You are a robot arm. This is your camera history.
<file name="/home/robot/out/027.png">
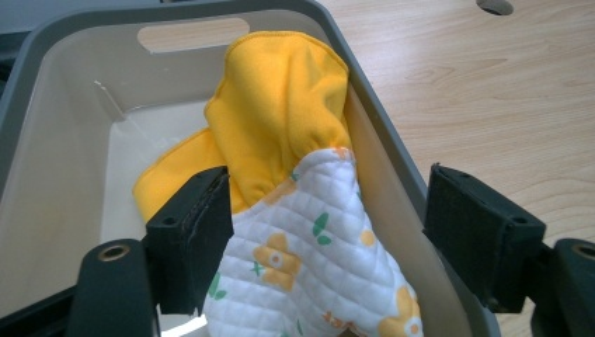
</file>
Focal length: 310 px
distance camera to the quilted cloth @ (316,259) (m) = 0.141
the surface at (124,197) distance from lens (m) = 0.225
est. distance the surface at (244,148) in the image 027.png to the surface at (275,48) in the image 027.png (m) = 0.060
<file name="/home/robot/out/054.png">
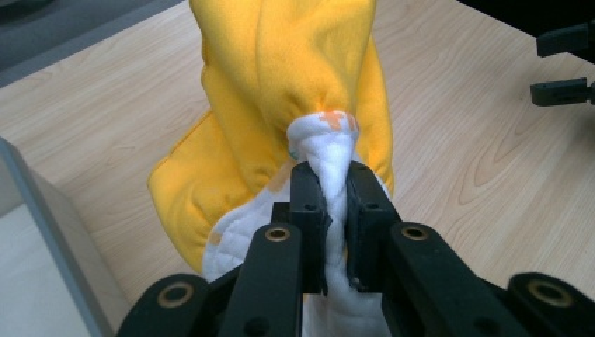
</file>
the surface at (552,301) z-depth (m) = 0.054
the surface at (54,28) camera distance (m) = 1.297
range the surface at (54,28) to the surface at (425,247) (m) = 1.746
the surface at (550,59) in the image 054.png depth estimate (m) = 0.386
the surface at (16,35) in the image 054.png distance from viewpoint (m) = 1.274
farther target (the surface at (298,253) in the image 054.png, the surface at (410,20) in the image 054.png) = surface at (410,20) in the image 054.png
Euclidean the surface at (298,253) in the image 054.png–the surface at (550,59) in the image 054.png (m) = 0.481
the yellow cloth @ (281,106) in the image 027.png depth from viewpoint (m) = 0.152
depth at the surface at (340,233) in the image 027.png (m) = 0.131
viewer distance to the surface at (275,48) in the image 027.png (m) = 0.163
